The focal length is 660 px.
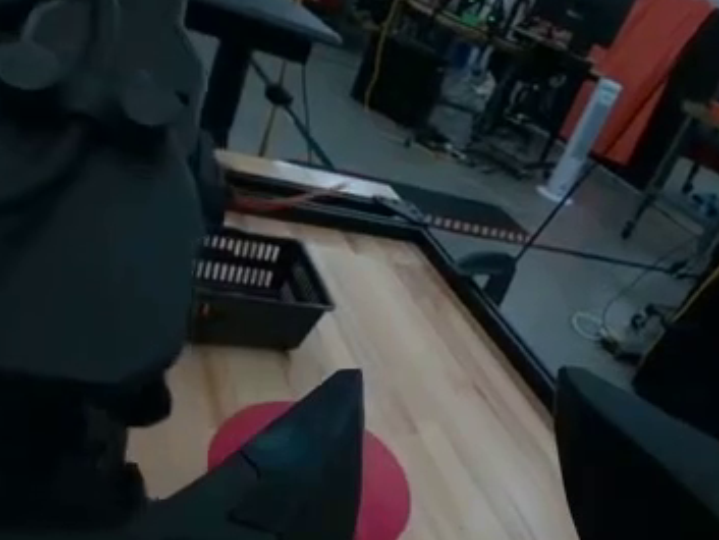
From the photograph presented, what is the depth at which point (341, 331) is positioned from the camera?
0.603 meters

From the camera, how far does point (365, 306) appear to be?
0.660 meters

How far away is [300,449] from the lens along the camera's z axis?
2.98 inches

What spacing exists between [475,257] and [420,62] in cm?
380.8

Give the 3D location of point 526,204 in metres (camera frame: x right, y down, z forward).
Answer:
(1.026, -0.398, 4.038)

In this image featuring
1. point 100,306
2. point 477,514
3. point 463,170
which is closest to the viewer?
point 100,306

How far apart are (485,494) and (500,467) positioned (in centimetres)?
4.0

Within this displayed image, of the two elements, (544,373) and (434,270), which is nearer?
(544,373)

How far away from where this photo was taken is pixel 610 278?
11.424 ft

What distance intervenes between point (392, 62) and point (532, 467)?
13.603 feet

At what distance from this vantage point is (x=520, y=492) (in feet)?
1.626

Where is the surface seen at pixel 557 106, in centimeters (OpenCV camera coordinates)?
(142.6, -117.3, 474.0)

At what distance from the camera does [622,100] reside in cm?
501.0

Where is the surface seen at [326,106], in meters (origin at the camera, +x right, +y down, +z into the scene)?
(-0.203, -1.044, 4.308)

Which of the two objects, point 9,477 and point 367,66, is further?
point 367,66

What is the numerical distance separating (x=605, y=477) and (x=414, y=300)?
62.4 cm

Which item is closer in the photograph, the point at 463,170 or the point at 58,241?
the point at 58,241

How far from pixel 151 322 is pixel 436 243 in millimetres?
691

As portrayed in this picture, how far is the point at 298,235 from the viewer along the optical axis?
747mm

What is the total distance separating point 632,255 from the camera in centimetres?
391.4

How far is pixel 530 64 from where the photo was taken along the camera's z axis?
464.4cm

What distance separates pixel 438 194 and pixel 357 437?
351.1 centimetres

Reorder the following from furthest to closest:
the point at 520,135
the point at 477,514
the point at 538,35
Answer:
the point at 520,135, the point at 538,35, the point at 477,514
